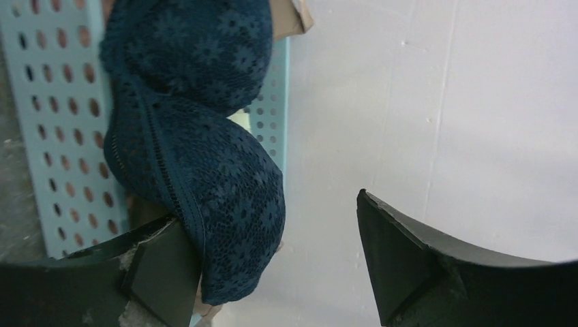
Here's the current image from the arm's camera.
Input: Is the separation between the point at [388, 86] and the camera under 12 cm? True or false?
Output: false
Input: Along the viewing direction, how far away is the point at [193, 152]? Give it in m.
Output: 0.118 m
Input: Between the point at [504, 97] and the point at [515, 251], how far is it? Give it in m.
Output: 0.144 m
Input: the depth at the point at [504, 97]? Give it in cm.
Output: 25.8 cm
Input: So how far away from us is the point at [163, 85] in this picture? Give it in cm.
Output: 15.2 cm
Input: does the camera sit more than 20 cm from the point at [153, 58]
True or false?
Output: false
